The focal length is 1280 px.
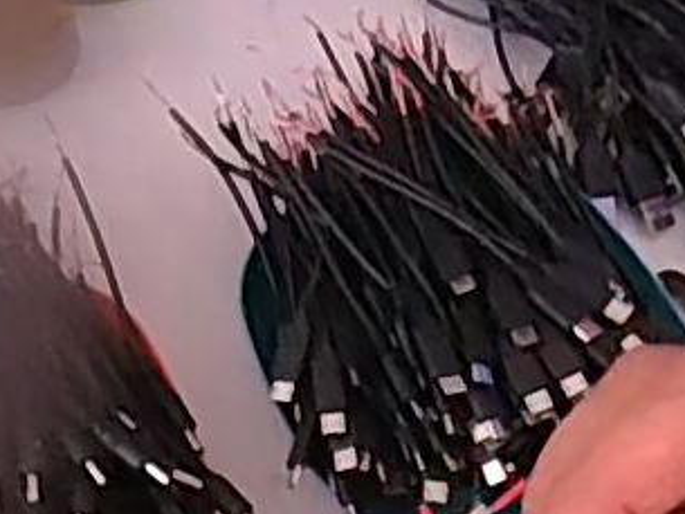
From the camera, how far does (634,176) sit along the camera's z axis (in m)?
0.505

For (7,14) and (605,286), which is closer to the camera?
(605,286)

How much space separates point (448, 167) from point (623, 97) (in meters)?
0.111

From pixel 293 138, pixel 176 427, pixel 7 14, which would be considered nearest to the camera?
pixel 176 427

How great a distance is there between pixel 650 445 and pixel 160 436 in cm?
21.4

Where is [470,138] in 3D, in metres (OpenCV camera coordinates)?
(0.043, -0.041, 0.449)

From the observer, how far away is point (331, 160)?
0.440 metres

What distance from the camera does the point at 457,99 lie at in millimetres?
460

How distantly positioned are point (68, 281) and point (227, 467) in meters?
0.083

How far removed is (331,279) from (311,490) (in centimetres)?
6.7

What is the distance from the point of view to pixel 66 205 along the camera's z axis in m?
0.440

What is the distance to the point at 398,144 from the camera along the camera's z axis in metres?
0.441

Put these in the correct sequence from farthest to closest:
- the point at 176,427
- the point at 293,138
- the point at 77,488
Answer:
the point at 293,138 → the point at 176,427 → the point at 77,488

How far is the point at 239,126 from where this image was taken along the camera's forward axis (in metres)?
0.468

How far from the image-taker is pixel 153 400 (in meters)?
0.404

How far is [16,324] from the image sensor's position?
15.32 inches

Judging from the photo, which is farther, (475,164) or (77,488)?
(475,164)

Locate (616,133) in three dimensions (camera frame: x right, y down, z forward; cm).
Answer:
(10.5, -4.7, 50.9)

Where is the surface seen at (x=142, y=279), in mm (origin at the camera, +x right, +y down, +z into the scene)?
(-68, 8, 434)

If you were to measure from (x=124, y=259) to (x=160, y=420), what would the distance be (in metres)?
0.065

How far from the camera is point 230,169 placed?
45.9cm

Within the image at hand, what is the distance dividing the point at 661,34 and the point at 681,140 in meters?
0.046
